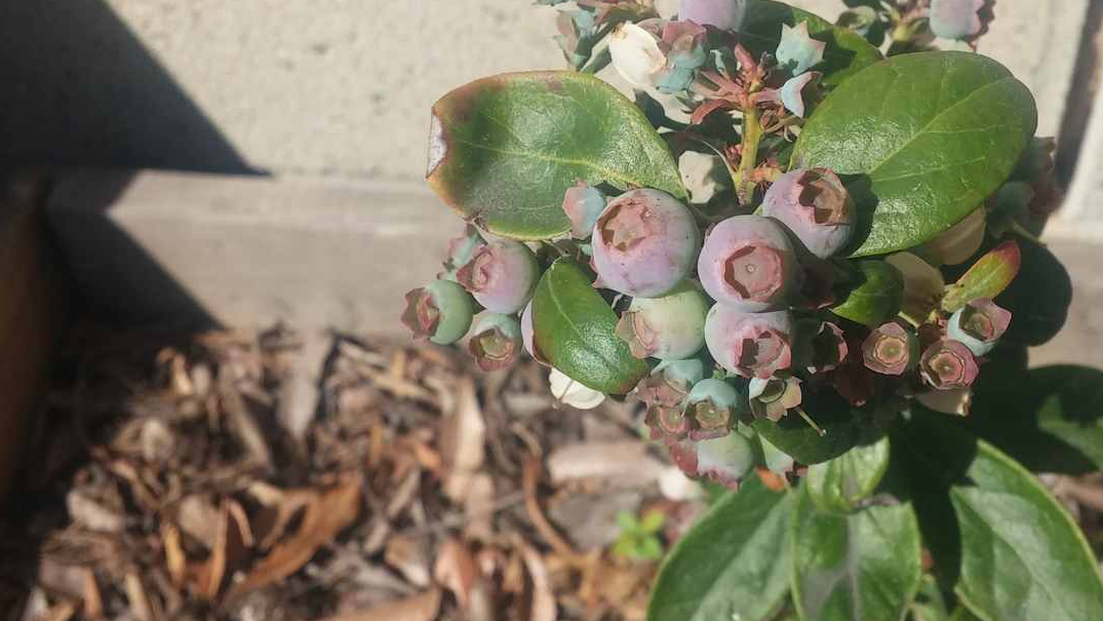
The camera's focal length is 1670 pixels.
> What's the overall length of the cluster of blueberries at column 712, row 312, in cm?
8.5 cm.
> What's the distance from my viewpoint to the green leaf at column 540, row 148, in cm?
26.0 cm.
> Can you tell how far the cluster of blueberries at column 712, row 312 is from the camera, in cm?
23.8 cm.
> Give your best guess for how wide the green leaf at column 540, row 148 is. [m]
0.025 m.
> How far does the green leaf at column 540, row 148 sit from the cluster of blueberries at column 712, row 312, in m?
0.042 m.
